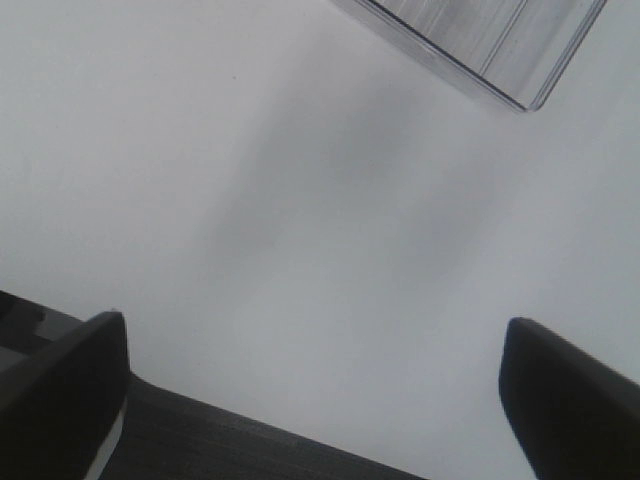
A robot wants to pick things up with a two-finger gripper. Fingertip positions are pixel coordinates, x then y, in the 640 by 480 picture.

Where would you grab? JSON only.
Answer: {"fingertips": [[476, 115], [501, 66]]}

